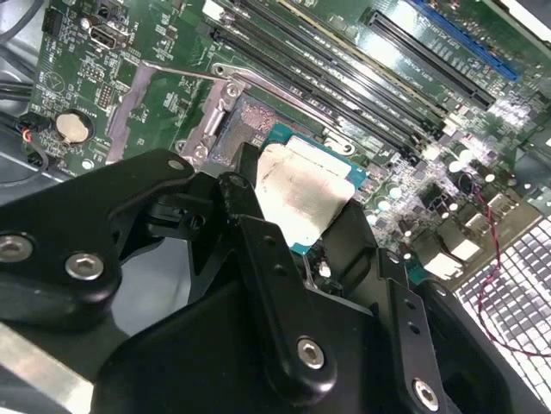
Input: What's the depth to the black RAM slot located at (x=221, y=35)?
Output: 18.7 cm.
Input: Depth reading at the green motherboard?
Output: 20.4 cm.
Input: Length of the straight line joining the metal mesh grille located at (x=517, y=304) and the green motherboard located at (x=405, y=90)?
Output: 21.3 cm.
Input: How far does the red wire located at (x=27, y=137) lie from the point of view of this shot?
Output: 20.7 cm.
